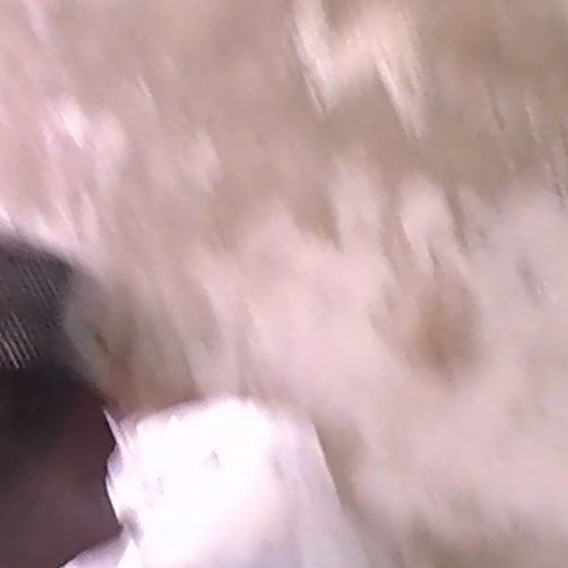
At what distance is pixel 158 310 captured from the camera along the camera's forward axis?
964 mm

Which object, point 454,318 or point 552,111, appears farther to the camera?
point 454,318

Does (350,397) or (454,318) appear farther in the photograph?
(350,397)

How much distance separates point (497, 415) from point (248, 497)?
8.73 inches

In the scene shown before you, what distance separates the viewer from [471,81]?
0.618m

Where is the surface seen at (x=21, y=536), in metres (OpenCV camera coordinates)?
(-0.304, 0.294, 0.752)

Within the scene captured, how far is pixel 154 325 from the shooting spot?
3.183 feet

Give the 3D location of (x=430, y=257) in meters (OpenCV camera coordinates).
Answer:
(0.125, -0.021, 0.661)

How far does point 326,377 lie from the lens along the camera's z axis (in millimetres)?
745

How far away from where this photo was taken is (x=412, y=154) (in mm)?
663

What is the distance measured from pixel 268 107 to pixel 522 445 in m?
0.415

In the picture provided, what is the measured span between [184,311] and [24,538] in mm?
360

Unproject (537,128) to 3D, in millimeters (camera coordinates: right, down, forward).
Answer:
(186, -115, 588)

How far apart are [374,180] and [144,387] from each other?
47.3 cm

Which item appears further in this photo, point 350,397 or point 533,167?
point 350,397

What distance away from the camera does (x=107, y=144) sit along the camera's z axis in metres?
1.024

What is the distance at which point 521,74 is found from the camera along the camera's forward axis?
592 mm

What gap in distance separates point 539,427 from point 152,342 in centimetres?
54.3

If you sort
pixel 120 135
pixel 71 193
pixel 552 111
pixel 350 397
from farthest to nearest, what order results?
1. pixel 71 193
2. pixel 120 135
3. pixel 350 397
4. pixel 552 111

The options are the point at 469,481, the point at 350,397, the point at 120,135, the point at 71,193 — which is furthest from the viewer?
the point at 71,193

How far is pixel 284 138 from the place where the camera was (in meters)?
0.758

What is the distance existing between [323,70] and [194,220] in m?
0.262

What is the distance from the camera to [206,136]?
2.820ft
